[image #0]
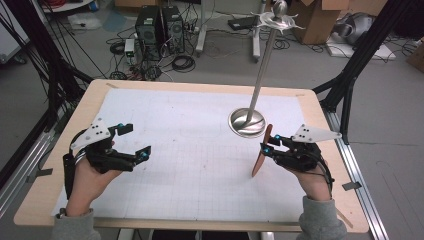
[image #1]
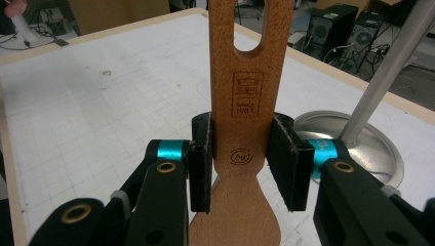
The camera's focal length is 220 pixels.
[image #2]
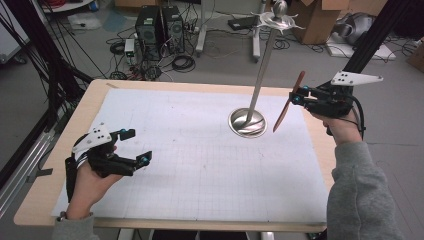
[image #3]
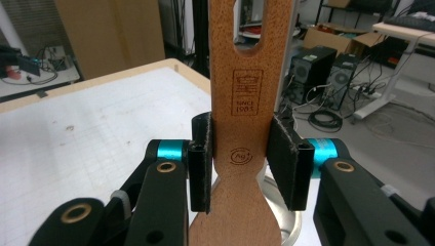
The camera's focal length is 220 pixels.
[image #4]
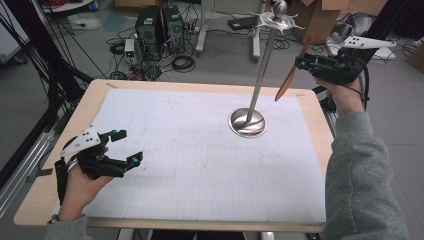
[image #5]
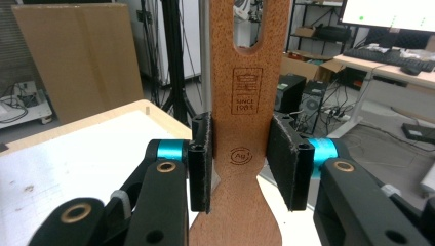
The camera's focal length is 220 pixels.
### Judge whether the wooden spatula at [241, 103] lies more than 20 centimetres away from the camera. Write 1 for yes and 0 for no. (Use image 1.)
0

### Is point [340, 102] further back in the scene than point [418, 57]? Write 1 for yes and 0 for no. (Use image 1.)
0

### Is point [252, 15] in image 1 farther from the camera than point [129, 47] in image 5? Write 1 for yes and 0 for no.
1

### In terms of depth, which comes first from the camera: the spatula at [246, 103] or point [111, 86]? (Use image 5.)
spatula at [246, 103]

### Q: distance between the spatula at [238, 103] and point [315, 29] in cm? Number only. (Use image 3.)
280.8

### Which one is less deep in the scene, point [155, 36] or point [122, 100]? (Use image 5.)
point [155, 36]

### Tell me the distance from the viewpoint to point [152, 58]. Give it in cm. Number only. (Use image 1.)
48.3

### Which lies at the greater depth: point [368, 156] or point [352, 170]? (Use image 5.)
point [368, 156]

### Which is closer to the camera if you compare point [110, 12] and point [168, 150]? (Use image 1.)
point [168, 150]

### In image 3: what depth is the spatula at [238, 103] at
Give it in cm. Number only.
8.6

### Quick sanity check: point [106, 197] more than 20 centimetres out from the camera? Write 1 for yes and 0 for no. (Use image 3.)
1

